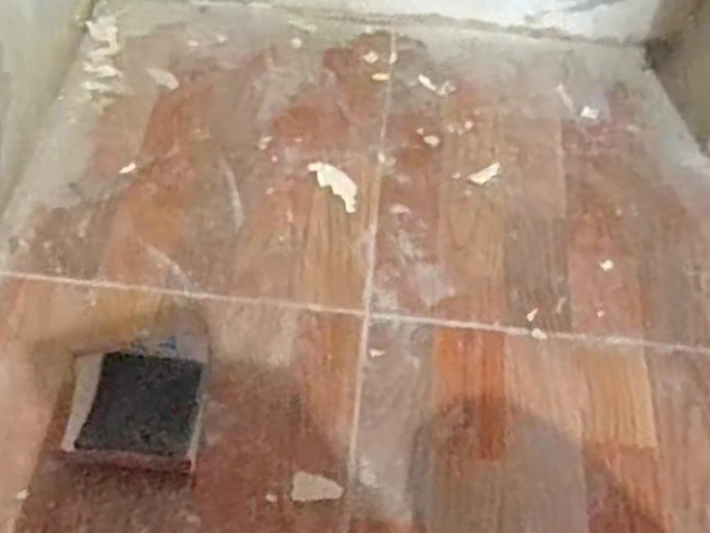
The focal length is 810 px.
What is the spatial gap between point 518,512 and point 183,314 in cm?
29.9

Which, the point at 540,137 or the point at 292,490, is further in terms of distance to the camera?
the point at 540,137

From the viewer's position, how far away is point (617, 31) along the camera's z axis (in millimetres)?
831

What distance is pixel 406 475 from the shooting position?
1.925 ft

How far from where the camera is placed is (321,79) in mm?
811

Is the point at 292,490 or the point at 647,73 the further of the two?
the point at 647,73

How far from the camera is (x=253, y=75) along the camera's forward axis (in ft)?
2.65

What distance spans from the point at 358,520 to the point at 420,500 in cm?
4.7

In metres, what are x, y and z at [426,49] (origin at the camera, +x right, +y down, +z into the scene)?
(0.074, -0.225, 0.842)

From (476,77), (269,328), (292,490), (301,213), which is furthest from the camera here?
(476,77)

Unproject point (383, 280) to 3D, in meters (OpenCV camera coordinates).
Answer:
(0.024, 0.012, 0.682)

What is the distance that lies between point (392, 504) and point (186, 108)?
0.42 metres

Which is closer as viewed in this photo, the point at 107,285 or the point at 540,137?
the point at 107,285

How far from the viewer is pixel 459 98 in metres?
0.80

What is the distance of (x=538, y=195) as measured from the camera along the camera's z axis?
2.433 ft

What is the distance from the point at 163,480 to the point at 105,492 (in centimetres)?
4.1

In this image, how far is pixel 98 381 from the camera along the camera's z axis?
604mm

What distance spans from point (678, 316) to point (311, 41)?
0.46m

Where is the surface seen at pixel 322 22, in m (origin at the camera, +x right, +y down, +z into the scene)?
(-0.034, -0.254, 0.843)

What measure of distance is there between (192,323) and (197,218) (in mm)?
109

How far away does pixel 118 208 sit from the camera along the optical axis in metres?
0.71

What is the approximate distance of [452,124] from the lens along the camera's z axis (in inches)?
30.74

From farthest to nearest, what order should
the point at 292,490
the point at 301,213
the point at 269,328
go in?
the point at 301,213 → the point at 269,328 → the point at 292,490
